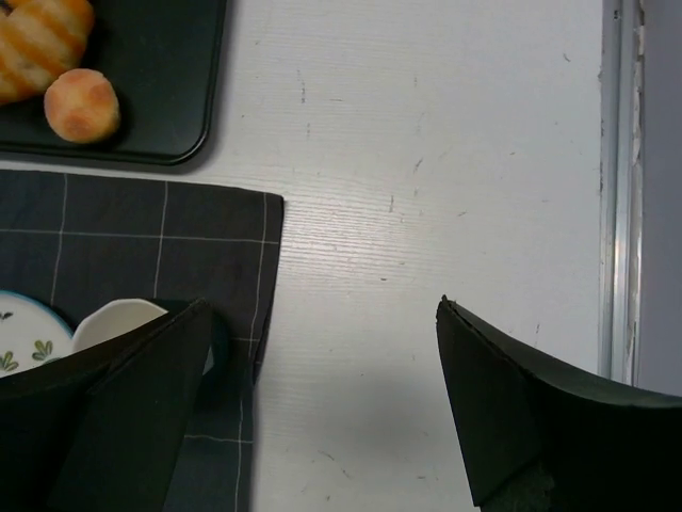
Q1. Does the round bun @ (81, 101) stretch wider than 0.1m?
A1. No.

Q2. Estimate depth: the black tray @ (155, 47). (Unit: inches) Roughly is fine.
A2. About 16in.

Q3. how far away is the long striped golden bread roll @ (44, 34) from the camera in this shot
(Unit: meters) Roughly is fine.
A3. Roughly 0.36m.

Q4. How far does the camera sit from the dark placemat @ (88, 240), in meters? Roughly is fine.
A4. I'd estimate 0.39m.

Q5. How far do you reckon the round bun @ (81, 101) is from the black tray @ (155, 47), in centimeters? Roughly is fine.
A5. Straight line: 9cm.

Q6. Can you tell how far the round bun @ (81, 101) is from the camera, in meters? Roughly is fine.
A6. Around 0.36m.

